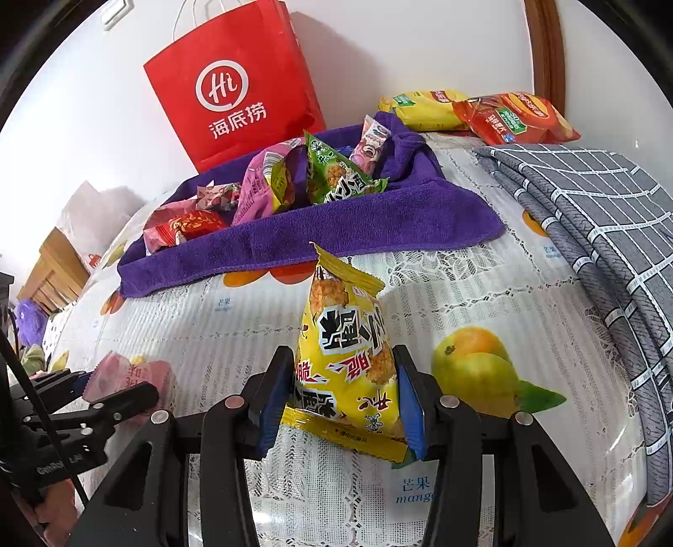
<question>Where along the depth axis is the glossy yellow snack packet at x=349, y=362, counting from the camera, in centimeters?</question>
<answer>9.1 centimeters.</answer>
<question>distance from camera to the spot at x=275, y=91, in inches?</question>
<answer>Maybe 11.0 inches.</answer>
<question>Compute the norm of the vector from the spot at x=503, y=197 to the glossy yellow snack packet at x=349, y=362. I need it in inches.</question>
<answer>Just about 7.8 inches.</answer>
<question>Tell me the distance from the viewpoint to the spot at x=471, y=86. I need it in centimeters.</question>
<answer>Looks like 34.1 centimeters.</answer>
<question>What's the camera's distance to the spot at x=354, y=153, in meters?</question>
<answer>I'd say 0.236 meters.</answer>
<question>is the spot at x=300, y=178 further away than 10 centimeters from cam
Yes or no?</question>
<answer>yes</answer>
